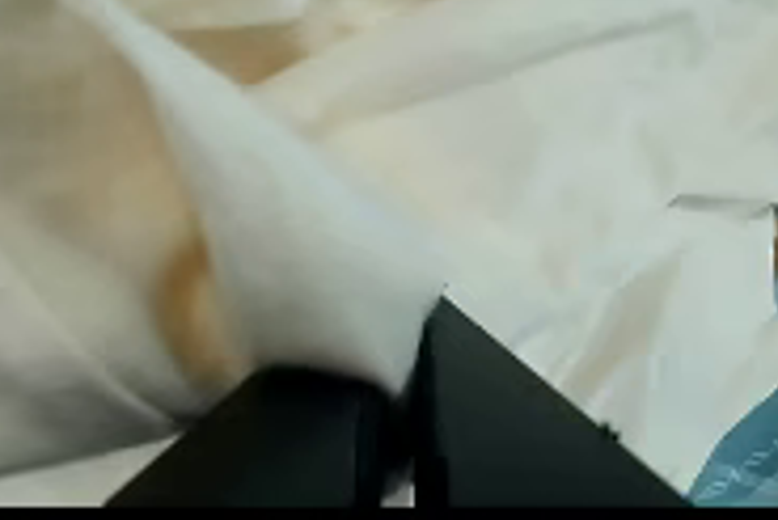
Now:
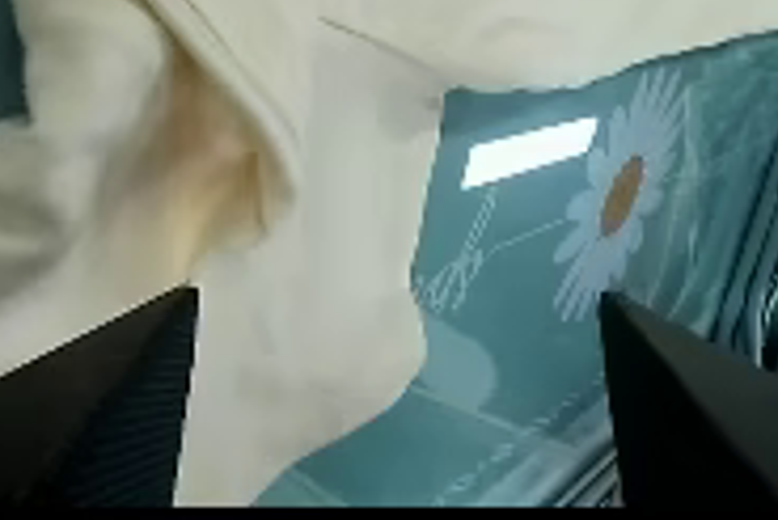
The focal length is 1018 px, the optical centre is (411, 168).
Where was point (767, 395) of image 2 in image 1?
on the gripper
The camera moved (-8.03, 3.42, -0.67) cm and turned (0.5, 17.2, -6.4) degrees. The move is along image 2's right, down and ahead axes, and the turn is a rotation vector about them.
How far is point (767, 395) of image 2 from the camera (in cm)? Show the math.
In image 1: it moves with the camera, so can't triangulate
Estimated depth ≈ 9.1 cm
